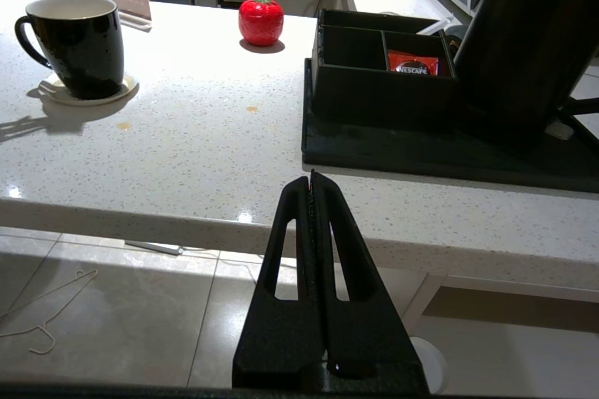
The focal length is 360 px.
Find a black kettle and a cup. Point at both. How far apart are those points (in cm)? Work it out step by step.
Black kettle: pixel (532, 42), depth ≈ 35.9 cm
Cup: pixel (76, 25), depth ≈ 36.6 cm
Difference in the image plane ≈ 47.1 cm
Depth difference = 36.6 - 35.9 = 0.7 cm
Distance = √(difference in the image plane² + depth difference²) = √(47.1² + 0.7²) = 47.1 cm
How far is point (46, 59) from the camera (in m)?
0.433
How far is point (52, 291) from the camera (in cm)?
118.1
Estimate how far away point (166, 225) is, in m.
0.305
